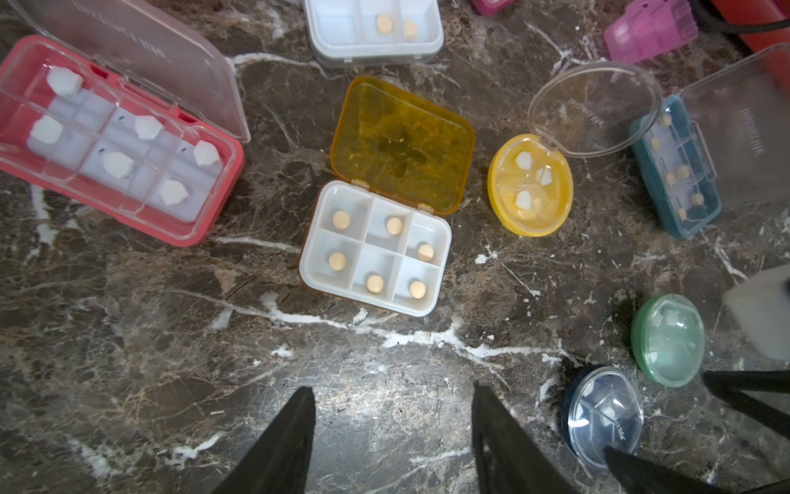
If the gripper sweeps from the far left of the camera view to the far right, does it pass the blue pillbox at [675, 167] after or before passing its current position?
after
When pixel columns are numbered from the left, which object has the smaller column index, the red pillbox at [119, 145] or the round yellow pillbox at [530, 183]?
the red pillbox
Suppose a coordinate system puts the red pillbox at [119, 145] at a lower x than the round yellow pillbox at [530, 183]. Toward which image side, right or left, does x increase?
right
Wedging a spacer between the blue pillbox at [675, 167] and the white pillbox at [375, 248], should it be placed just left or right of the white pillbox at [375, 248] in the image?
right
Would the red pillbox at [119, 145] need a longer hook than the blue pillbox at [675, 167] to pull it in to the camera?
no
Judging sizes from this photo as if everything were the same distance away, would you underestimate or overestimate the size of the red pillbox at [119, 145] relative to the blue pillbox at [675, 167]?
overestimate
